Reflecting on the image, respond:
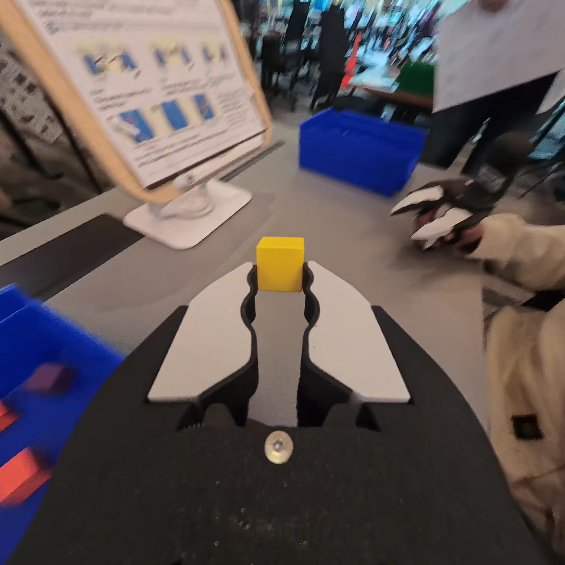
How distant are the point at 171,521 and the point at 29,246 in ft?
1.802

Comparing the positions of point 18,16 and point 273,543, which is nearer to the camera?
point 273,543

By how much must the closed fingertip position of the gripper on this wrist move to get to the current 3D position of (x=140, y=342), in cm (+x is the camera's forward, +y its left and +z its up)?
(16.4, 18.3, -8.8)

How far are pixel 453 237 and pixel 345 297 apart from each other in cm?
40.4

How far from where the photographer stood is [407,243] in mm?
485

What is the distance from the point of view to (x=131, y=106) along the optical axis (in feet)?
0.904

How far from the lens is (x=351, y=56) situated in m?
4.151

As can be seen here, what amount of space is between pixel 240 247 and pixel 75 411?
0.309 m

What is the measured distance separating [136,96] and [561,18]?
46.27 inches

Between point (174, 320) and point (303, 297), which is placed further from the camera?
point (303, 297)

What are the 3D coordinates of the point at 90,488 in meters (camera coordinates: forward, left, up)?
(0.046, 0.038, -0.040)

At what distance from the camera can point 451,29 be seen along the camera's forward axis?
896 mm

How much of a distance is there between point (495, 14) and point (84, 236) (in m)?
1.369

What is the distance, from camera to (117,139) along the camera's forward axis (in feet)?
0.875

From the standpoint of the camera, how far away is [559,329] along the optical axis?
0.373m

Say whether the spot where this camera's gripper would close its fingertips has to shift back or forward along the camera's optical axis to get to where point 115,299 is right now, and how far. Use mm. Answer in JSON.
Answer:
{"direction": "forward", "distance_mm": 203}

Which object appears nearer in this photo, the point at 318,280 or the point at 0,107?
the point at 318,280

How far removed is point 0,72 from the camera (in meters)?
1.420

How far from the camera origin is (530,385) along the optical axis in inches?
14.78

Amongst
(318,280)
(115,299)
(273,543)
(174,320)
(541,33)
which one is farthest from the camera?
(541,33)

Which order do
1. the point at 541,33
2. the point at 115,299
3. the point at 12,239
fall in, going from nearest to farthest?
the point at 115,299, the point at 12,239, the point at 541,33

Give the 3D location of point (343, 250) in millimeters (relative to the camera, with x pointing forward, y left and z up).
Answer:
(456, -117, 62)

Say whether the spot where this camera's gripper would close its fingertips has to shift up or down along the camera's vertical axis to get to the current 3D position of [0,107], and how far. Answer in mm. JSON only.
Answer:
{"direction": "up", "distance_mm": 1107}

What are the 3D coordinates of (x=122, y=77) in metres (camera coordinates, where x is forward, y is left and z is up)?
(0.268, 0.180, 0.232)

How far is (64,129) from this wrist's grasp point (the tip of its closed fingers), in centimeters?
182.5

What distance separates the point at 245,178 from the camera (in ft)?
1.984

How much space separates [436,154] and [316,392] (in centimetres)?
138.1
